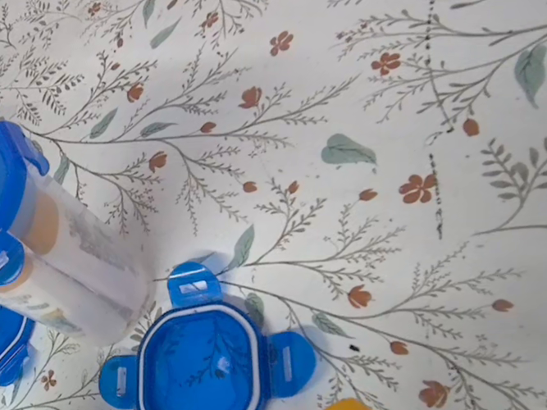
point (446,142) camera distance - 34.7 cm
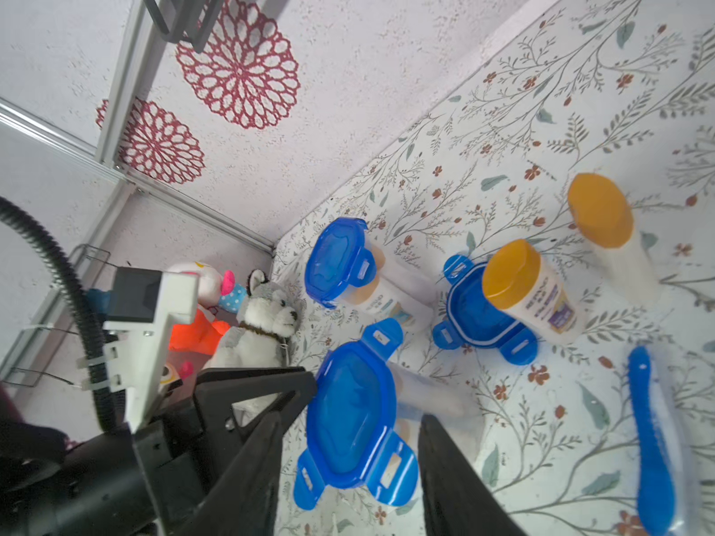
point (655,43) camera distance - 29.4 cm
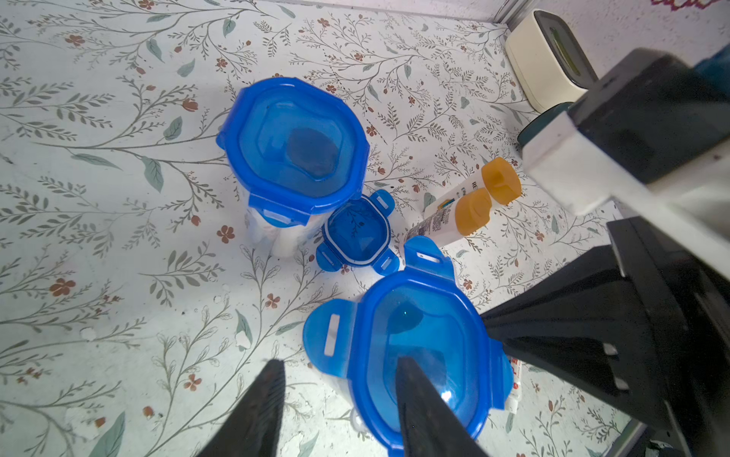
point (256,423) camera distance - 6.4 cm
